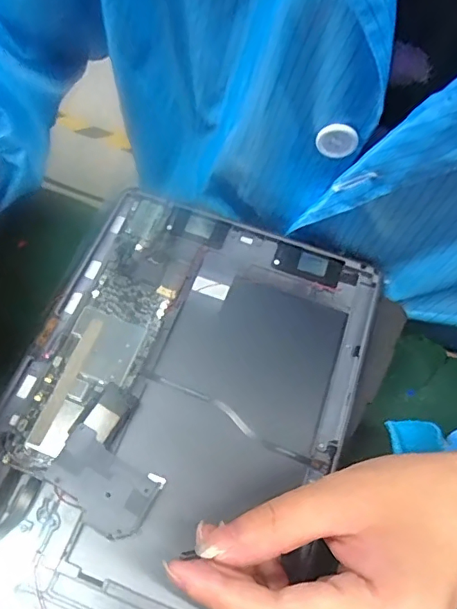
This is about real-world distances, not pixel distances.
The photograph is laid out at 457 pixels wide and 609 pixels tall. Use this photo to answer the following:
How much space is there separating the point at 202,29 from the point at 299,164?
0.082m

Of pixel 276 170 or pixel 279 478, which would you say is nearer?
pixel 279 478

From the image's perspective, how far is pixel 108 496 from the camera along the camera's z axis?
21.7 cm

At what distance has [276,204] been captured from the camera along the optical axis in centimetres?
30.9

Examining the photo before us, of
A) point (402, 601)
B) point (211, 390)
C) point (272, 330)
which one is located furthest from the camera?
point (272, 330)

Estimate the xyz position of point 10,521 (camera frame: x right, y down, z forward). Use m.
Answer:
(-0.101, 0.101, 0.207)

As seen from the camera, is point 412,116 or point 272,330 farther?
point 272,330

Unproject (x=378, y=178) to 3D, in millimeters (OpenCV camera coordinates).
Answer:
(67, -56, 253)

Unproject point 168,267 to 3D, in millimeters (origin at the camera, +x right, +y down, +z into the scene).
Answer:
(-38, -19, 299)

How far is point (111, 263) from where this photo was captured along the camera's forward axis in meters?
0.293

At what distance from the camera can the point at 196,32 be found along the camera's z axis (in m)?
0.261

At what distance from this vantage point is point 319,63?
237 mm

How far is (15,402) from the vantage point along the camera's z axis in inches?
9.37

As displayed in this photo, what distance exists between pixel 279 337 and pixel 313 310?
0.027 metres

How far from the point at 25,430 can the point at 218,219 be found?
17.2cm

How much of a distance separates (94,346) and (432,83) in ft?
0.641

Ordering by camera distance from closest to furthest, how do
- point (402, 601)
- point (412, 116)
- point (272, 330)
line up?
point (402, 601)
point (412, 116)
point (272, 330)

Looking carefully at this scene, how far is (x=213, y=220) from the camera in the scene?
1.054 ft

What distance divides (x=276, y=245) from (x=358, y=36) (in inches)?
4.75

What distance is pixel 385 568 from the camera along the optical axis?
16.4 centimetres

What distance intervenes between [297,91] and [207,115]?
6.1cm

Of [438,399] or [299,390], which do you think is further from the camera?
[438,399]

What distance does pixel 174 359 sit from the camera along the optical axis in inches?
10.55
